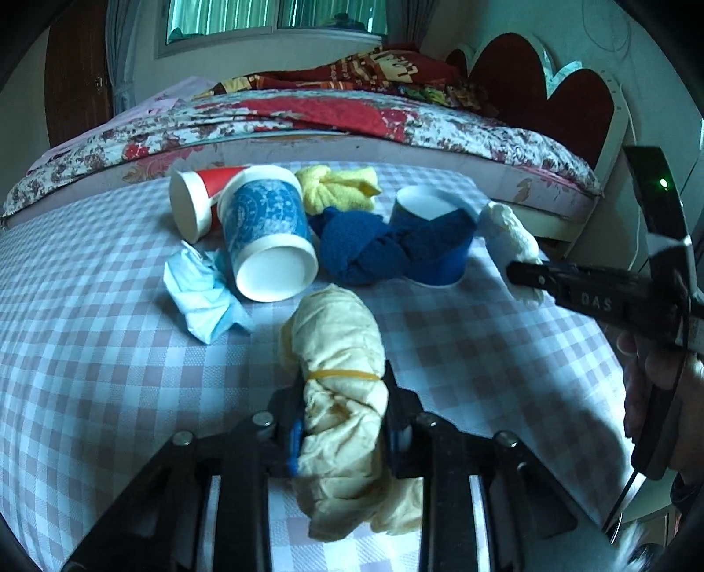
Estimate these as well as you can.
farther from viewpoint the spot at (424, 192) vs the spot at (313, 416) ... spot at (424, 192)
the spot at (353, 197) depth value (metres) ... 0.236
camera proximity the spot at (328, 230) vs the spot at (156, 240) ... spot at (328, 230)
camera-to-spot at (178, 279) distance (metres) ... 0.133
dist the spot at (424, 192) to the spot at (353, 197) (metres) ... 0.065
